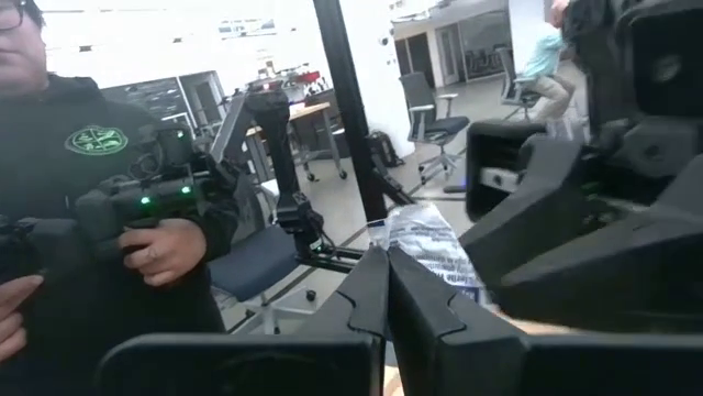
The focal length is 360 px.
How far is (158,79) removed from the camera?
3672 mm

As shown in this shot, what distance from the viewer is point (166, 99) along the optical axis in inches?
146.12

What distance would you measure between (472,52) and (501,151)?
4.941 meters

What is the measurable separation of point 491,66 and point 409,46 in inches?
43.01

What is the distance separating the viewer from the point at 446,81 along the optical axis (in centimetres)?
470.2

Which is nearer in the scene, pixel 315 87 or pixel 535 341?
pixel 535 341

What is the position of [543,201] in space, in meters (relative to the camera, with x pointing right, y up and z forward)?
(0.073, -0.001, 0.136)

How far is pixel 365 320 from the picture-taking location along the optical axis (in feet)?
0.205

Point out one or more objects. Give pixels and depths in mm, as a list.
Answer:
- crinkled white printed packet [431, 251]: 105 mm

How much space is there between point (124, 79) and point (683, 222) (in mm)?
4411

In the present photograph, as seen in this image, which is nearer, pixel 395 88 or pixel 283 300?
pixel 283 300

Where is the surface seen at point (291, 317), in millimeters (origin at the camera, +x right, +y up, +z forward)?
(-320, -627, 1892)

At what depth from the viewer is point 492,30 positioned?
14.291 feet

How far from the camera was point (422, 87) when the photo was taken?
11.781ft

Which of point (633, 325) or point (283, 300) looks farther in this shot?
point (283, 300)

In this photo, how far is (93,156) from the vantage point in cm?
54.1

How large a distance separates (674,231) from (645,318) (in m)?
0.028

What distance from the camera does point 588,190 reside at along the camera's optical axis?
14.9 centimetres
